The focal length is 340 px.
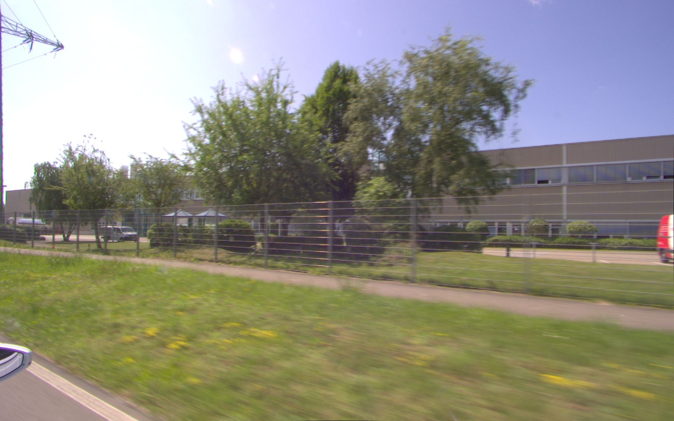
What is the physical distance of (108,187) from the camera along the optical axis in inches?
800

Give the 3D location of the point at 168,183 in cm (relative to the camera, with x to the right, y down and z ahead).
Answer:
(-861, -165, 1753)

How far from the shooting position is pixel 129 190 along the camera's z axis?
17.0 m

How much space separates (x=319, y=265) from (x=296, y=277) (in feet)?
6.34

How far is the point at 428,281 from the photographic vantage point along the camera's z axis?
27.8 feet

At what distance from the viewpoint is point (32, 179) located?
38.2 m

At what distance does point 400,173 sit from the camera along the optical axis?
14642 millimetres

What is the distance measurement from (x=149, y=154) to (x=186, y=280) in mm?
11749

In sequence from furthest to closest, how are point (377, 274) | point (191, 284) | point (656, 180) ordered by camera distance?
point (656, 180) → point (377, 274) → point (191, 284)

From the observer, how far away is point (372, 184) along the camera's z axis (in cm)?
1489

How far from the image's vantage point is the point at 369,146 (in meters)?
16.5

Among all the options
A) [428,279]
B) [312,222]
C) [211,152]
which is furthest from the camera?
[211,152]

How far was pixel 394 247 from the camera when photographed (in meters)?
11.1

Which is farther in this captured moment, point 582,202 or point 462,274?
point 582,202

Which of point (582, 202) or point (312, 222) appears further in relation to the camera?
point (582, 202)

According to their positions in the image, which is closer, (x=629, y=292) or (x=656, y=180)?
(x=629, y=292)

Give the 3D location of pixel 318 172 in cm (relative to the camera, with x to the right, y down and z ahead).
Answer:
(-77, -177, 1430)

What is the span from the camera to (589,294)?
7071mm

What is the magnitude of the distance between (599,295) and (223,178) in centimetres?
1316

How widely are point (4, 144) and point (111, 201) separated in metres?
46.6

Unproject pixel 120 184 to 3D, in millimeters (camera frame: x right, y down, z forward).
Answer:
(-13137, -1867, 20846)

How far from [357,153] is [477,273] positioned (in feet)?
24.3

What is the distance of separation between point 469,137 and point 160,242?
16.6 meters
